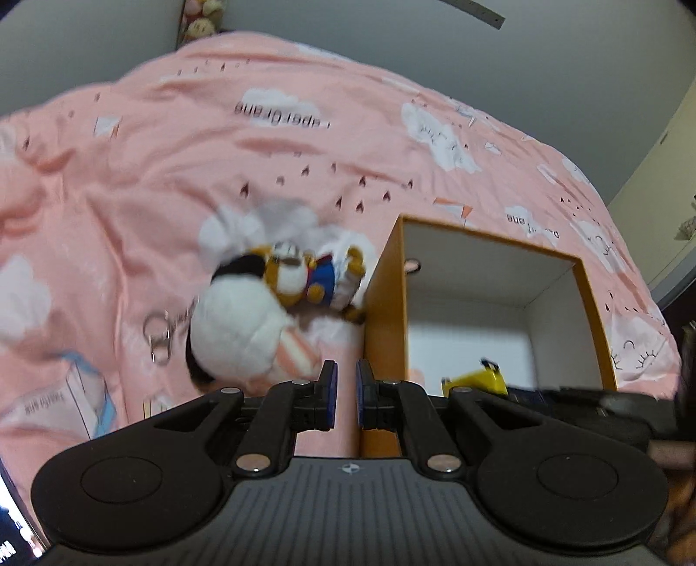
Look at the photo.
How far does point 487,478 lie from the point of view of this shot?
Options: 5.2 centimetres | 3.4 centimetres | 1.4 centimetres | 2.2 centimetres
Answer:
5.2 centimetres
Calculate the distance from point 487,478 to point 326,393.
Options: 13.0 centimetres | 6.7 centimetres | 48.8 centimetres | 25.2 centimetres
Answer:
6.7 centimetres
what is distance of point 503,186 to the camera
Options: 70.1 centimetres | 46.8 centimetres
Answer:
70.1 centimetres
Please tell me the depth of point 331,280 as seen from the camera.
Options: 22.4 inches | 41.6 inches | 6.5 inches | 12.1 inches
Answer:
12.1 inches
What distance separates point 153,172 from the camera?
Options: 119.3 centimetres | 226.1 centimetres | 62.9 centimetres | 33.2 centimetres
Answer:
33.2 centimetres
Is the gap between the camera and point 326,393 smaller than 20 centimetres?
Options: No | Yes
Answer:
Yes
